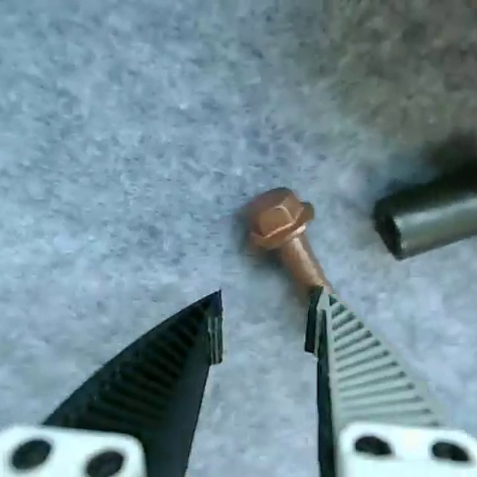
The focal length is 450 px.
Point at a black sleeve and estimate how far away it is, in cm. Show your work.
Pixel: (451, 209)
Endpoints: (439, 174), (461, 238)
Apparent span = sqrt((461 - 439)^2 + (238 - 174)^2) = 68 px
Actual span ≈ 1.9 cm
Depth = focal length * actual span / apparent span = 450 * 1.9 / 68 = 12.6 cm
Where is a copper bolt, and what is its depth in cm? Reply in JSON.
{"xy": [281, 227], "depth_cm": 12.4}
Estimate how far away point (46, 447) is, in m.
0.07
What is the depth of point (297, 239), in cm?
12.7
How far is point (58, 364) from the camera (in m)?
0.14
